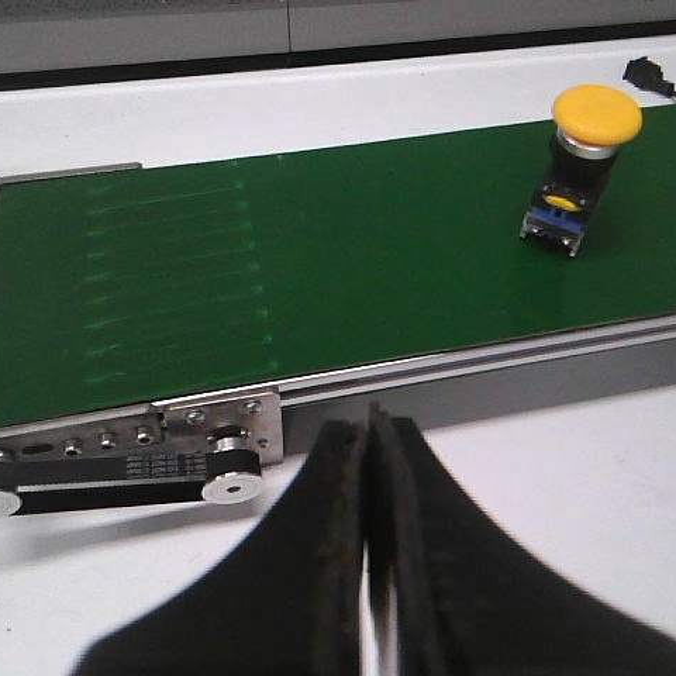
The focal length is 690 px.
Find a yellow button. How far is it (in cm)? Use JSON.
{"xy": [599, 116], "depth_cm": 29.7}
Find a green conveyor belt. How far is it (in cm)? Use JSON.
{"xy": [142, 285], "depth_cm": 33.1}
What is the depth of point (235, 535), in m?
0.329
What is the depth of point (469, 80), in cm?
56.2
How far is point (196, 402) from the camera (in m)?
0.295
